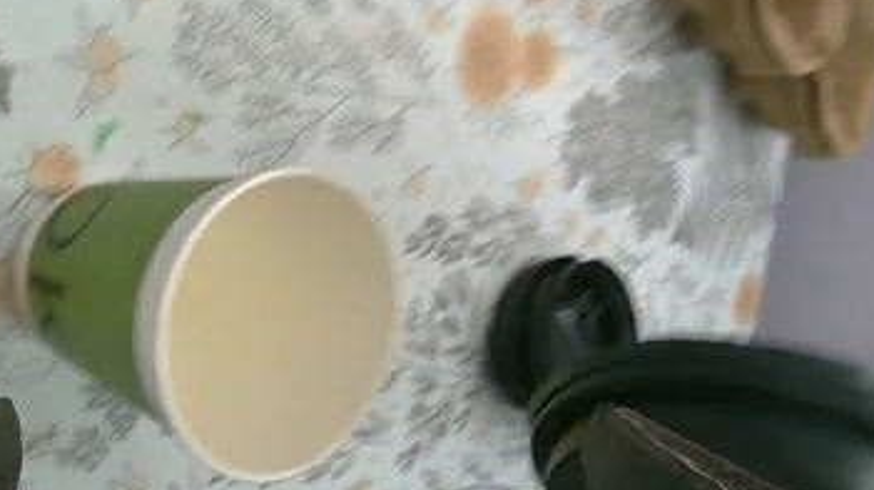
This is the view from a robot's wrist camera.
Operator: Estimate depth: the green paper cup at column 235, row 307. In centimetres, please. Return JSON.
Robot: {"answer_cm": 32.0}
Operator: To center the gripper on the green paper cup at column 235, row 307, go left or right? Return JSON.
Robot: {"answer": "left"}
